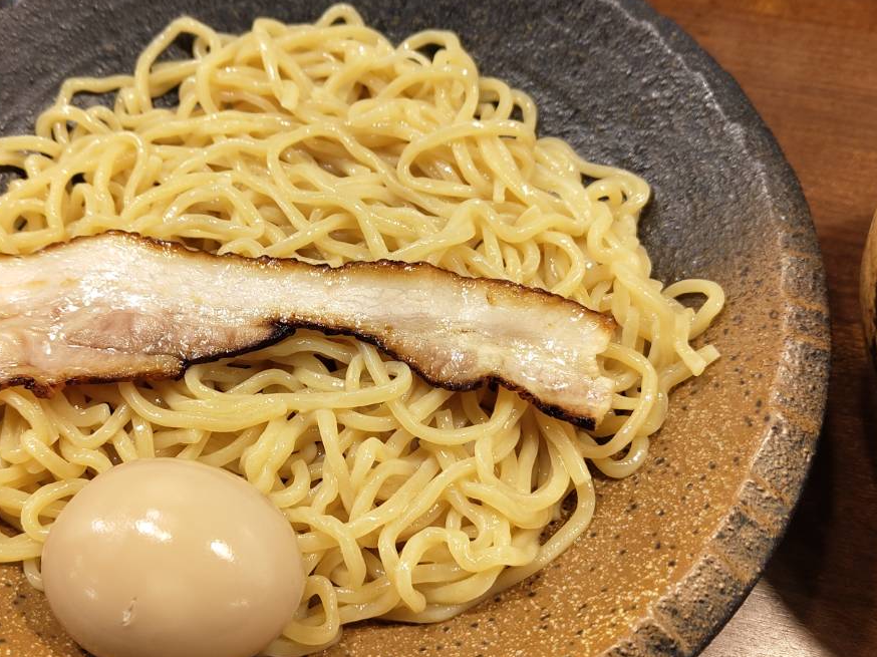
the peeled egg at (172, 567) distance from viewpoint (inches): 12.3
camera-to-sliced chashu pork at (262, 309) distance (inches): 14.2
